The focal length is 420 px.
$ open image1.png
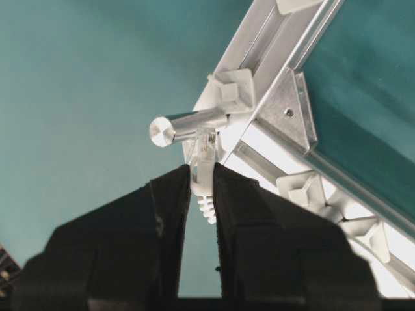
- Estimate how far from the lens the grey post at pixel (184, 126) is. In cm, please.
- about 16.8 cm
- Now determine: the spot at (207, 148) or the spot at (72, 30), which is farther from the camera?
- the spot at (72, 30)
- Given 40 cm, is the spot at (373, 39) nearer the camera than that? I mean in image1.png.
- yes
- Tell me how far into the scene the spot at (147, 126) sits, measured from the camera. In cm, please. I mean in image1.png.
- about 26.9 cm
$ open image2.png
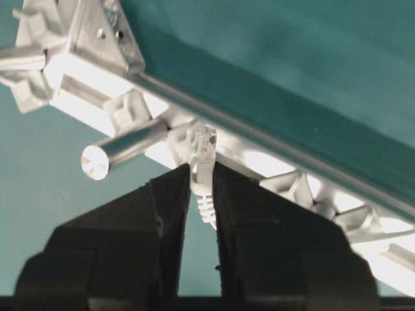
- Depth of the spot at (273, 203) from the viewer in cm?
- about 10.1 cm
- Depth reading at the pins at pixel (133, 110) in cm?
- about 19.3 cm
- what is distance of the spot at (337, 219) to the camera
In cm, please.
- about 17.3 cm
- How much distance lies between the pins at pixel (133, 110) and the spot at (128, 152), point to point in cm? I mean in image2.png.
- about 3.9 cm
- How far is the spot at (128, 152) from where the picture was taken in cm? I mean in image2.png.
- about 16.0 cm
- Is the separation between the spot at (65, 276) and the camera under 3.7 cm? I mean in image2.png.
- no
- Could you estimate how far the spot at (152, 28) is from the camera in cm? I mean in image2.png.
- about 21.5 cm
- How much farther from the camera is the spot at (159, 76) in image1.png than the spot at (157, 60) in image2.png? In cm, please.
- 4.1 cm
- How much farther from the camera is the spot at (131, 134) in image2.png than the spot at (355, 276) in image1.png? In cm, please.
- 9.6 cm
